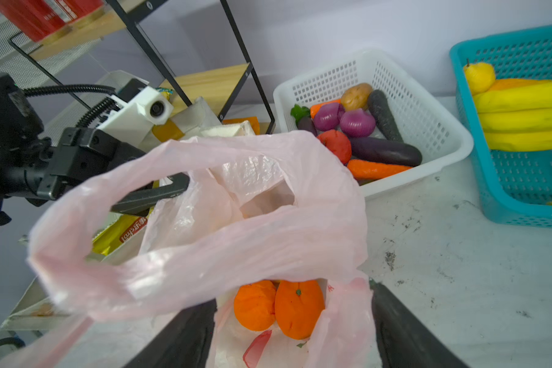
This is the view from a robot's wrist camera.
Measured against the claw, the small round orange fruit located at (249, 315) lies left.
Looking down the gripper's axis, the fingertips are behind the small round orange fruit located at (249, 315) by 11.1 cm.
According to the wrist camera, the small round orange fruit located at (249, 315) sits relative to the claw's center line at 19.4 cm down.
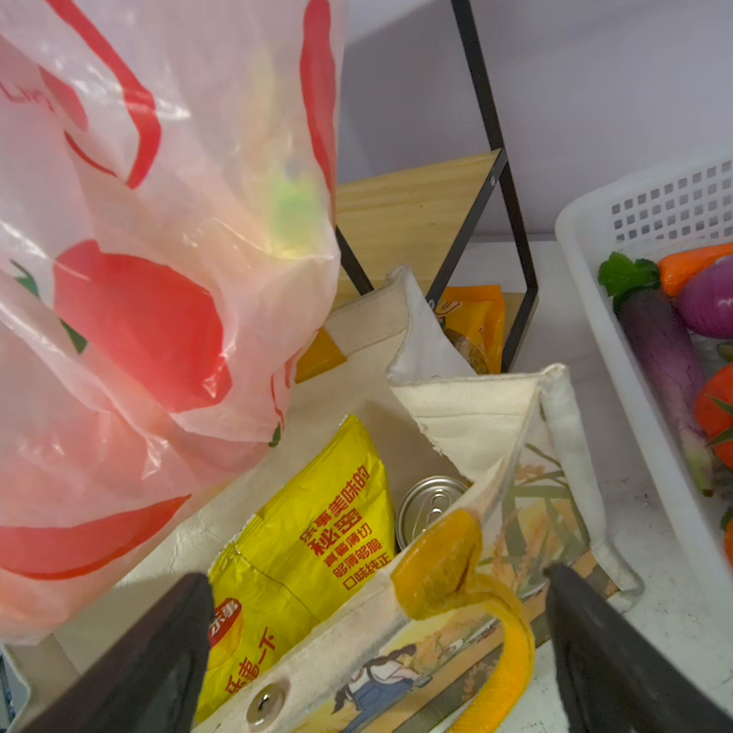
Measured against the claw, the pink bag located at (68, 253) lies left.
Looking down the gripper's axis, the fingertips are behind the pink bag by 4.1 cm.
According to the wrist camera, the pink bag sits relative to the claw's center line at 6.3 cm up.
